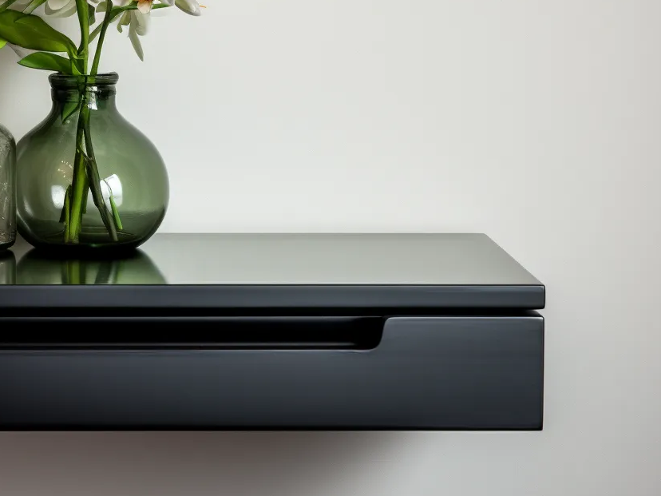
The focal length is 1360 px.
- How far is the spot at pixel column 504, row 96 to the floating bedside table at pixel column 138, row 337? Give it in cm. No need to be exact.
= 42
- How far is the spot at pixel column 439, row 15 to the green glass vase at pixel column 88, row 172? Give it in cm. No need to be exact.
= 36
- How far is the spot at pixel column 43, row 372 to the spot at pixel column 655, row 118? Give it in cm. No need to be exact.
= 60
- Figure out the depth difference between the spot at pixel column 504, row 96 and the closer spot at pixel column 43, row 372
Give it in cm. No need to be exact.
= 21
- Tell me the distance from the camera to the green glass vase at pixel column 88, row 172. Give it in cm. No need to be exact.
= 106
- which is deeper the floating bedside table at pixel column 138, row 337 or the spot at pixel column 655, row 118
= spot at pixel column 655, row 118
